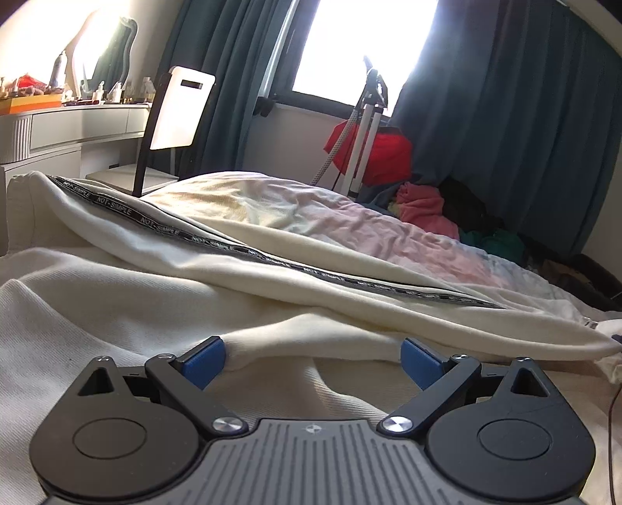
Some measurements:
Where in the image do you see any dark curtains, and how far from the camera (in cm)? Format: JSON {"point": [505, 117], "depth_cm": 122.4}
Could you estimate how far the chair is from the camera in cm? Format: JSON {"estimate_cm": 101.6}
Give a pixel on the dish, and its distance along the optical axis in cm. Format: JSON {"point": null, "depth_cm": null}
